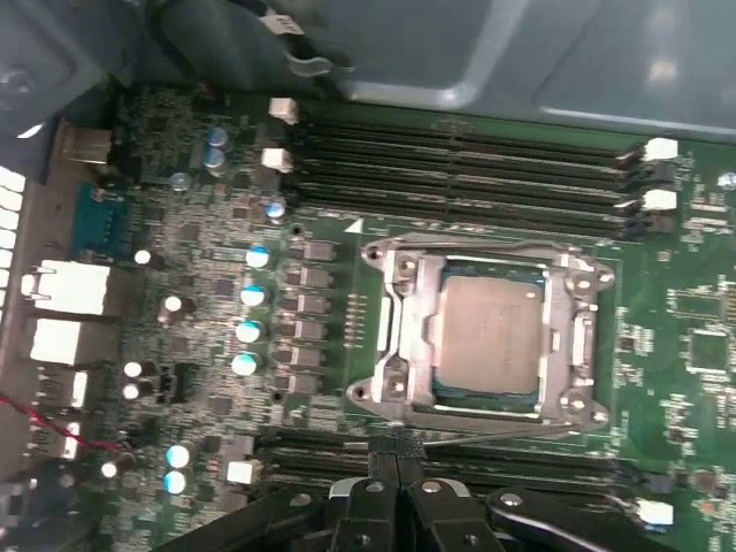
What's the 3D distance the cpu at column 489, row 338 to point column 9, row 161? Report lengths in millimetres.
175 mm

What's the 3D distance point column 168, row 459 to point column 290, row 350? Report lengths in millimetres.
60 mm

What's the 3D distance point column 485, row 36 to point column 107, row 46? Report lengths in millimetres.
122 mm

What's the 3D distance point column 554, row 75 to point column 665, row 344? Report lengths in millimetres.
117 mm

What's the distance from my viewpoint to the cpu at column 489, row 338? Report lengths in millimetres.
177 mm

